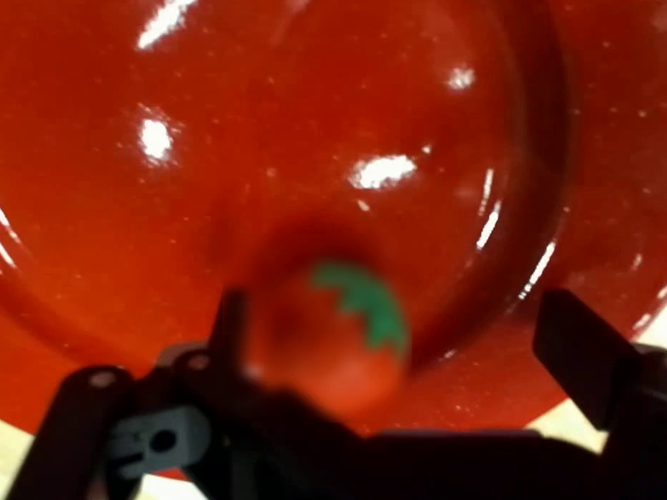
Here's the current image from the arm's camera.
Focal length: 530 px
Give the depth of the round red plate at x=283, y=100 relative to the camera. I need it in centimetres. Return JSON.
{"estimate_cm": 14.6}
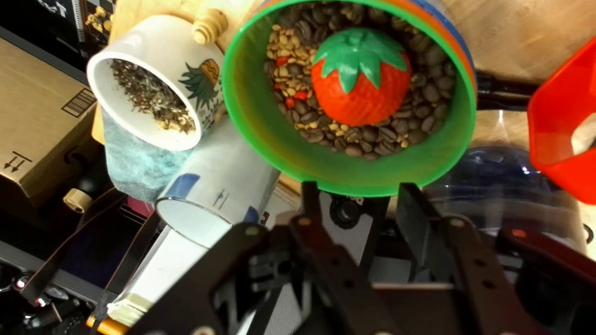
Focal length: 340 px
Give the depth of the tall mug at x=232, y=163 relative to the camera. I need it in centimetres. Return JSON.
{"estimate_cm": 24.4}
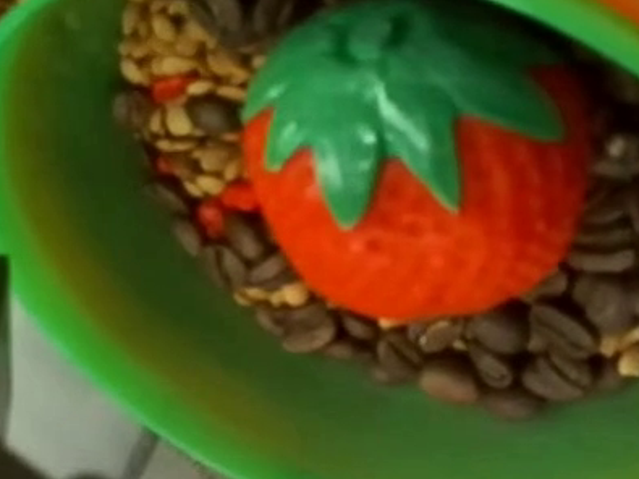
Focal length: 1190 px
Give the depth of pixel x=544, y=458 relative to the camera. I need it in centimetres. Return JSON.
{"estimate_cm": 20.1}
